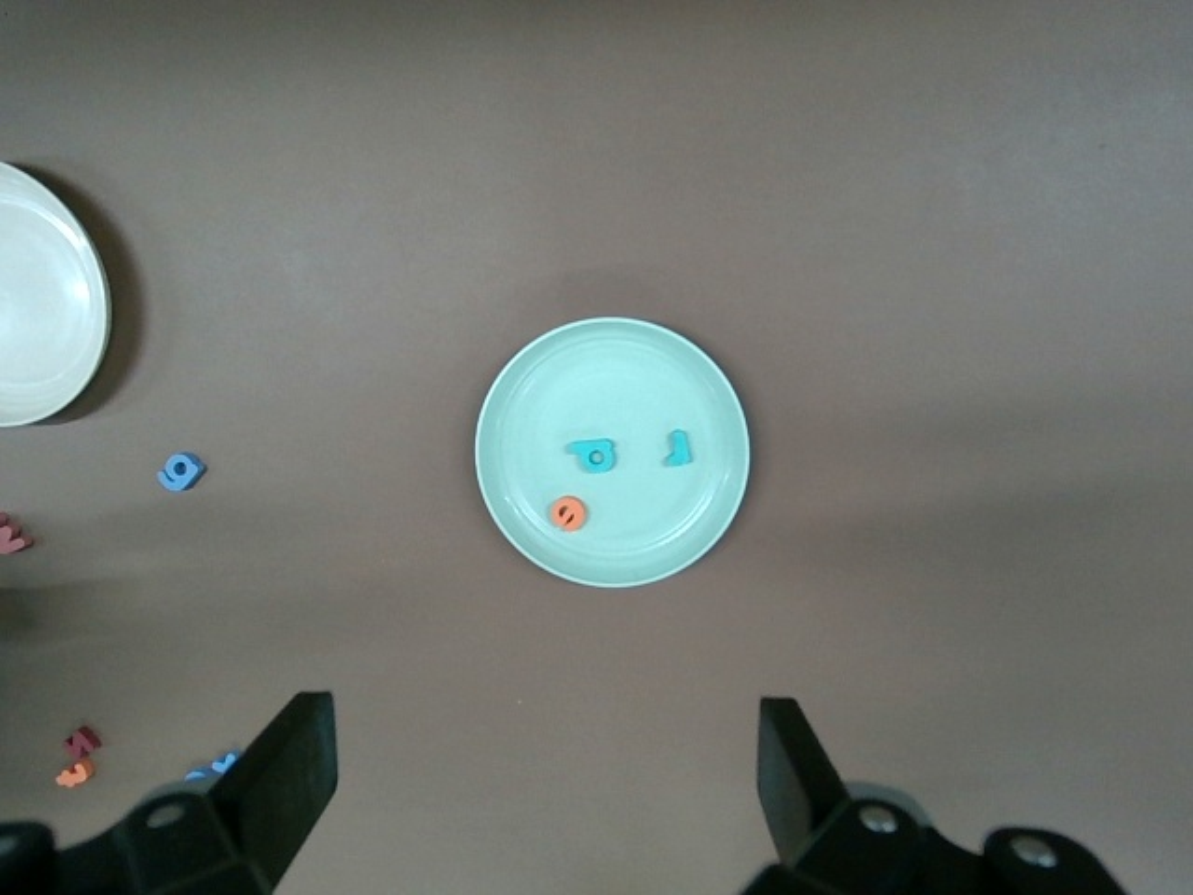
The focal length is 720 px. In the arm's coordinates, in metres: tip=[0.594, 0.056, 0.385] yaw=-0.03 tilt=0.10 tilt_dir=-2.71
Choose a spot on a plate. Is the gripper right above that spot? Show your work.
Plate: pixel (610, 429)
Where the gripper would land: (627, 447)
Gap right in the image ~ -0.012 m
Gap up in the image ~ 0.014 m
Image right, in the arm's axes = (cos(yaw), sin(yaw)) = (cos(-0.03), sin(-0.03)) = (1.000, -0.030)
Image up, in the arm's axes = (-sin(yaw), cos(yaw)) = (0.030, 1.000)
Move = gap right * image right + gap up * image up = -0.012 * (1.000, -0.030) + 0.014 * (0.030, 1.000) = (-0.012, 0.014) m
Target = tip + move = (0.594, 0.056) + (-0.012, 0.014) = (0.582, 0.070) m
Length of the move = sqrt((-0.012)**2 + 0.014**2) = 0.018 m
Lined up (within 0.02 m)? 0.018 < 0.02, so yes
